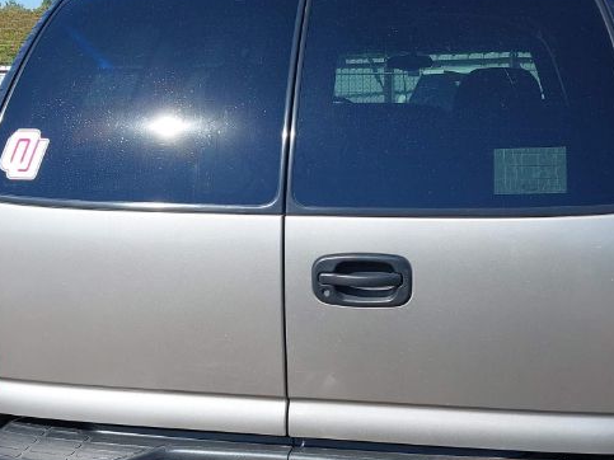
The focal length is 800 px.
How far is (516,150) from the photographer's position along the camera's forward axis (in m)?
2.23

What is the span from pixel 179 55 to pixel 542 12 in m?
1.10

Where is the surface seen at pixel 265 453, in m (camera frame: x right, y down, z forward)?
(-0.12, 0.65, 2.30)

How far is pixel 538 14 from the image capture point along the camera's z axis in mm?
2367

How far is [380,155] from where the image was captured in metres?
2.27

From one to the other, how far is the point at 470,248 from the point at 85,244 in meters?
1.12

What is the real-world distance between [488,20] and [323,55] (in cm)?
50

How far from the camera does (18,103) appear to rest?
8.47ft

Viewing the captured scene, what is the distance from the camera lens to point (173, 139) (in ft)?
7.85

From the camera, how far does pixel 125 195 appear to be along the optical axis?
237 centimetres

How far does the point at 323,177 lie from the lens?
2.28 meters

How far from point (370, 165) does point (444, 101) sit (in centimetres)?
38

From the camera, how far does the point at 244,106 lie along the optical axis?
2380 millimetres

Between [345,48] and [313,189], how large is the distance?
0.47 metres

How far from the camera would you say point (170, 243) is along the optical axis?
231cm

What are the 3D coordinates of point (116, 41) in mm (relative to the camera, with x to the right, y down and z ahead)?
(-612, -604, 2587)

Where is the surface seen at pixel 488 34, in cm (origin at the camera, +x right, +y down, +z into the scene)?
(54, -58, 240)

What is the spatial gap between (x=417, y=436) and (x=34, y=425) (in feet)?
4.03
